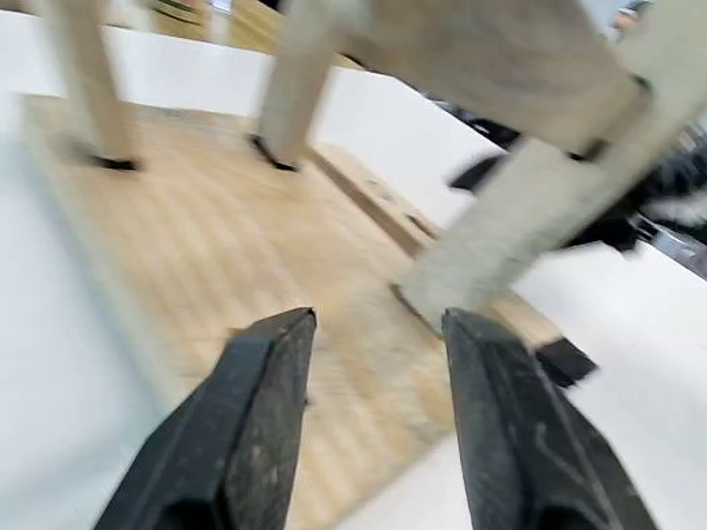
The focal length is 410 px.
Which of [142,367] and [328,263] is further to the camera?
[328,263]

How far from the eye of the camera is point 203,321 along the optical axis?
0.15 m

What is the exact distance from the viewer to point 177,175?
0.21m

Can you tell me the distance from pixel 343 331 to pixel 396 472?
5.8 centimetres

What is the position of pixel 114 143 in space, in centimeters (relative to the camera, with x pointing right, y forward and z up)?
(-10.8, 19.2, 5.5)

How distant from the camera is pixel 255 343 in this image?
0.241ft

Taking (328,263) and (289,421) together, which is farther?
(328,263)

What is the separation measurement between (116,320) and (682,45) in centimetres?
22.7

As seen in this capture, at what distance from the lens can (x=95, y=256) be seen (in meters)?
0.17

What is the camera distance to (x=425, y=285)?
0.21m

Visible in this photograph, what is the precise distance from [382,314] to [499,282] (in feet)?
0.19

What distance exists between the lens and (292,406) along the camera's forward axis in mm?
80

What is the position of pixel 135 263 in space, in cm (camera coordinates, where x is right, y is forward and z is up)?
(-8.5, 16.4, 0.0)

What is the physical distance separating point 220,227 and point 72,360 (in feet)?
0.27

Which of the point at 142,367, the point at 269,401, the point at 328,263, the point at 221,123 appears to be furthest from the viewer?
the point at 221,123

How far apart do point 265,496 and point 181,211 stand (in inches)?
6.36

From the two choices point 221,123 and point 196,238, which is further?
point 221,123

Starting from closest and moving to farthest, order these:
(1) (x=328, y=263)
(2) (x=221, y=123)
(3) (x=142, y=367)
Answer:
(3) (x=142, y=367)
(1) (x=328, y=263)
(2) (x=221, y=123)

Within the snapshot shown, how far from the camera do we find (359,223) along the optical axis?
0.846ft

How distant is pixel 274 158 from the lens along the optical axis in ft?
0.91

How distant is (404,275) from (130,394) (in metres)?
0.14

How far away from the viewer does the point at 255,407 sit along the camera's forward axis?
0.06 metres

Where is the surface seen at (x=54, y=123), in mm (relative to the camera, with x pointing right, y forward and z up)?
(-142, 202, 67)
